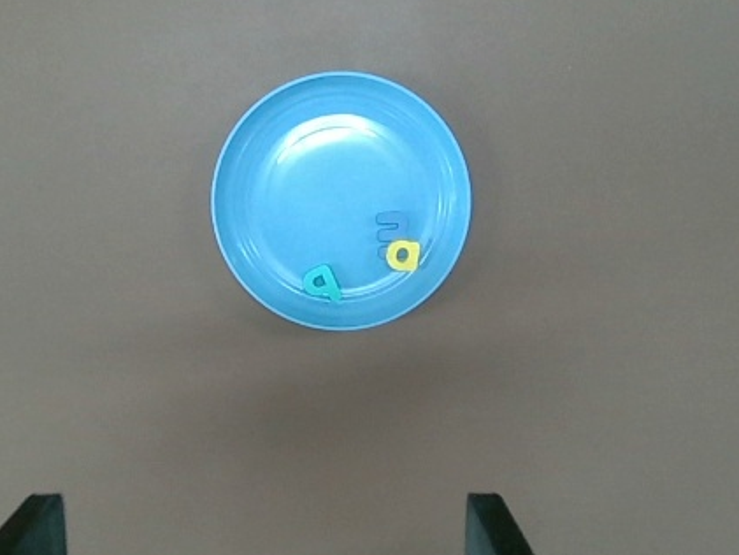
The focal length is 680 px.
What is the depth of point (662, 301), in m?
0.547
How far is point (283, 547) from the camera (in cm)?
58.5
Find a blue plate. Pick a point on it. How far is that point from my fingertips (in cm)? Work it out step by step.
Where the fingertips would meet: pixel (268, 509), depth ~ 16.4 cm
Blue plate: pixel (343, 178), depth ~ 53.5 cm
Forward = object depth - fingertip depth = 53.5 - 16.4 = 37.1 cm
Right of the fingertips ~ 3.6 cm
Down from the fingertips ~ -12.0 cm
Distance = sqrt(forward**2 + right**2 + down**2) = sqrt(37.1**2 + 3.6**2 + (-12.0)**2) = 39.2 cm
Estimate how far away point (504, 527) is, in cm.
13.1
